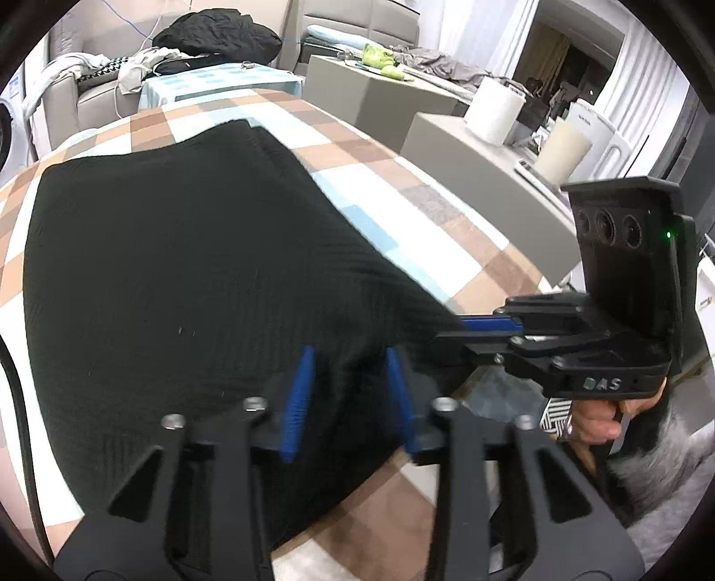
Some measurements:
**Pixel (430,356) or the checked tablecloth at (401,224), which one's closer? Write "unknown" for anything that's not in the picture.**
pixel (430,356)

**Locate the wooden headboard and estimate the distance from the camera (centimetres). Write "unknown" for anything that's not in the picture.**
unknown

**what is distance of pixel (341,389) to the camera
In centimetres, please. Leave out the unit.**
13.6

**Find a black knitted garment and give the pixel. Write "unknown" for anything that's not in the picture.**
(188,267)

**Does pixel (176,180) or pixel (311,164) sit farther from the camera?**
pixel (311,164)

